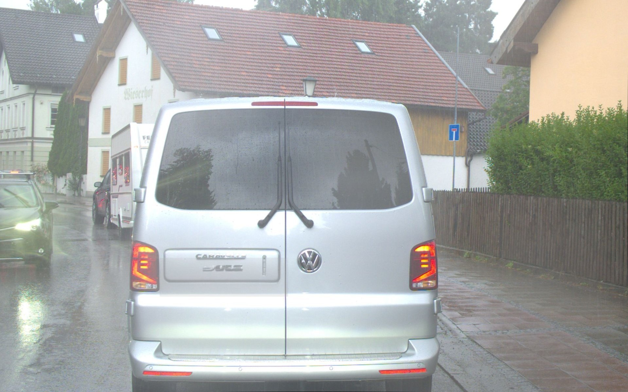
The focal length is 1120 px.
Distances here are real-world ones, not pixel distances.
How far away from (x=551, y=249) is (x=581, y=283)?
121cm

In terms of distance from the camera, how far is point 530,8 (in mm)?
22308

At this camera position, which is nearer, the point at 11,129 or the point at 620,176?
the point at 620,176

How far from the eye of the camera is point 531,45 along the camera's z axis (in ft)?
74.8

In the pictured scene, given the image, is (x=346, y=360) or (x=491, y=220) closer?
(x=346, y=360)

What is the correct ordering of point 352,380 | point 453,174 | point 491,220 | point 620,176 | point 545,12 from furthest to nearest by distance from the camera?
point 453,174 > point 545,12 > point 491,220 > point 620,176 > point 352,380

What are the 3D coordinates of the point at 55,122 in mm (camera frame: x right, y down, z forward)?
(-16113, -4333, 70425)

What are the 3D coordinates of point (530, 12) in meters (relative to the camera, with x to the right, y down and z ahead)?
(4.37, -3.56, 22.40)

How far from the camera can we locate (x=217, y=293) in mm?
6227

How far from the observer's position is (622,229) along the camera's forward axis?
13383 millimetres

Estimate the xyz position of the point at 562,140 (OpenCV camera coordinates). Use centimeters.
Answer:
(353, -71, 1577)

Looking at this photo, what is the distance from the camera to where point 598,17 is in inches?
848

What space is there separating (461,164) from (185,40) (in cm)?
1380

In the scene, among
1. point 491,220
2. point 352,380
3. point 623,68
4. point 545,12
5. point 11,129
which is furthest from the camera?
point 11,129

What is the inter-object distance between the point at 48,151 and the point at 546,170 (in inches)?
2266

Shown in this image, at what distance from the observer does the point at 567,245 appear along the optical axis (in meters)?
15.0

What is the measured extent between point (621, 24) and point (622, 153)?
7899mm

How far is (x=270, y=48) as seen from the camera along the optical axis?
50.8 meters

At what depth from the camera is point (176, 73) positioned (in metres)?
49.1

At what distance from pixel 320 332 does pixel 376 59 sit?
4711cm

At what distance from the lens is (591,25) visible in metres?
21.7

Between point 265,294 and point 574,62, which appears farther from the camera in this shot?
point 574,62

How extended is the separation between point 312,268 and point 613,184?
8756 millimetres
